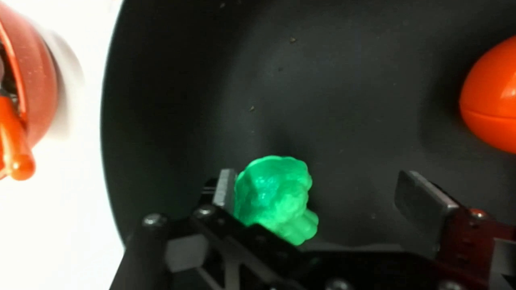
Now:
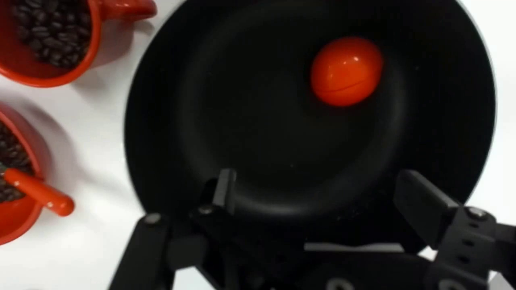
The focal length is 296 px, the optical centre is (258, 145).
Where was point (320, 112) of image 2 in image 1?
[437, 150]
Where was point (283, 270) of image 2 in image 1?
on the gripper
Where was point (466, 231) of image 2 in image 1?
on the gripper
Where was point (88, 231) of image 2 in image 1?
[85, 203]
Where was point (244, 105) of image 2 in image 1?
[318, 105]
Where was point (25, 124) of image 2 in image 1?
[40, 51]
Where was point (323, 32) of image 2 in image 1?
[493, 17]
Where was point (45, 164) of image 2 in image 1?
[44, 106]
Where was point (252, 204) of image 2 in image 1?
hidden
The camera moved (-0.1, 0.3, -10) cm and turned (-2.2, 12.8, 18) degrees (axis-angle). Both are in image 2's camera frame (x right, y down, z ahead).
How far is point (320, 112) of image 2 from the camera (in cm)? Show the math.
In image 1: (437, 150)
Lens distortion: small
With the camera's turn undone = (437, 150) rotated by (2.2, -12.8, -18) degrees = (350, 98)
Disparity in x = 350 - 320 = 30 px
Pixels from centre = 350 - 258 = 92 px
Depth = (focal length * move right - pixels from centre * move ahead) / disparity = (296 * (-0.1) - 92 * (-10)) / 30 = (-29.6 - (-920)) / 30 = 890.4 / 30 = 29.7 cm
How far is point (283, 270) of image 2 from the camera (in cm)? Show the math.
In image 1: it moves with the camera, so can't triangulate
Depth by eye ≈ 8.0 cm
